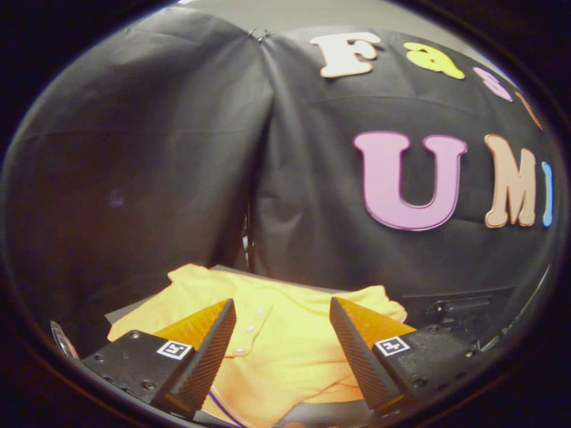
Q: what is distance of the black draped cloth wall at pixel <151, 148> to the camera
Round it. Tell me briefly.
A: It's about 33cm away.
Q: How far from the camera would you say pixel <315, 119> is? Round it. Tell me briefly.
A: Around 52cm.
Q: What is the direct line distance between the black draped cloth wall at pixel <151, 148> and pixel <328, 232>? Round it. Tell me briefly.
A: Looks like 56cm.
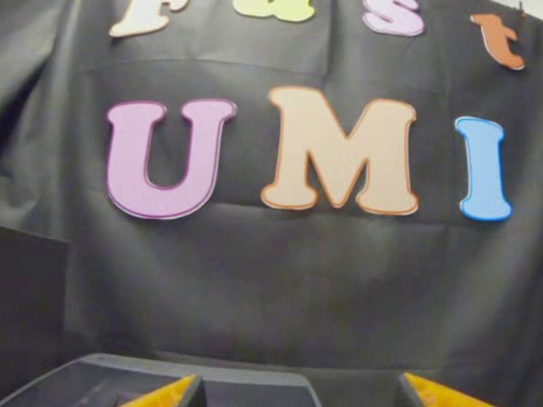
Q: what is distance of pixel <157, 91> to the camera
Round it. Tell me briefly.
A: It's about 83cm away.
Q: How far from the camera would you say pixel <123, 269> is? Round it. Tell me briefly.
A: Around 76cm.
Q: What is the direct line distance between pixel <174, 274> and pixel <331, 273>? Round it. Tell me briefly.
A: Looks like 32cm.
